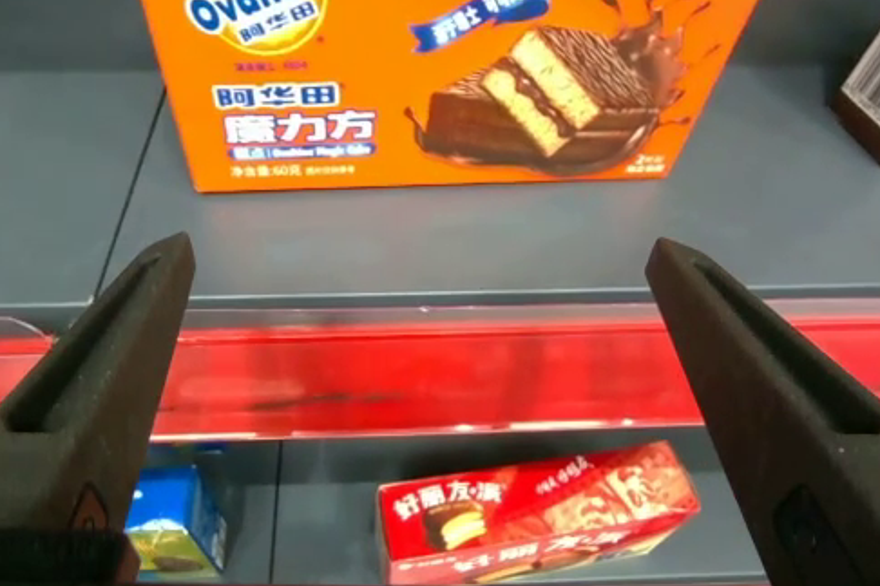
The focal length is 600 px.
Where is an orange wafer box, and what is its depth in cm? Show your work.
Pixel: (404, 66)
Edge pixels: (162, 69), (721, 69)
Size in the image = 721 − 162 = 559 px
Actual size ≈ 18.1 cm
Distance from the camera = focal length × actual size ÷ size in the image = 600 × 18.1 ÷ 559 = 19.4 cm
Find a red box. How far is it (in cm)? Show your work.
Pixel: (504, 523)
Edge pixels: (382, 542), (693, 493)
Size in the image = √((693 − 382)² + (542 − 493)²) = 315 px
Actual size ≈ 24.5 cm
Distance from the camera = focal length × actual size ÷ size in the image = 600 × 24.5 ÷ 315 = 46.7 cm
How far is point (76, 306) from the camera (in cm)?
19.5
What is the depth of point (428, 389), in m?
0.197
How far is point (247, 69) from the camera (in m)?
0.184
